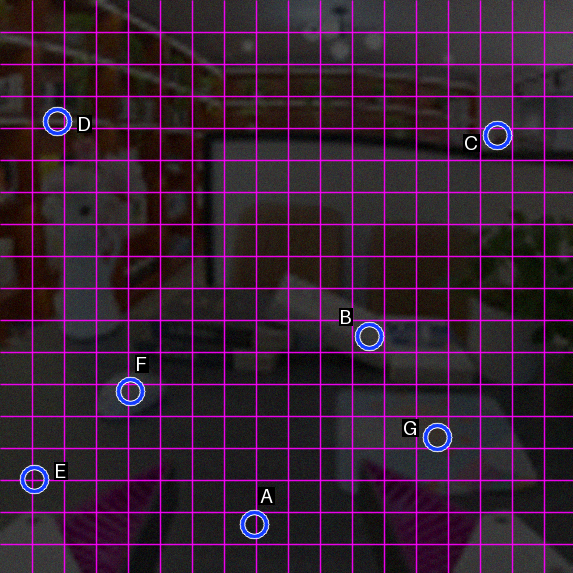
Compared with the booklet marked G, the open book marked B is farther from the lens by 18cm.
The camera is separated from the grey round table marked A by 34cm.
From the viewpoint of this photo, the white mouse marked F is 49cm away.
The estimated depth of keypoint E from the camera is 35cm.
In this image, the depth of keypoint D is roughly 179cm.
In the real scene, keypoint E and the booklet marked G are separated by 50cm, point to point.
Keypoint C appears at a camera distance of 127cm.
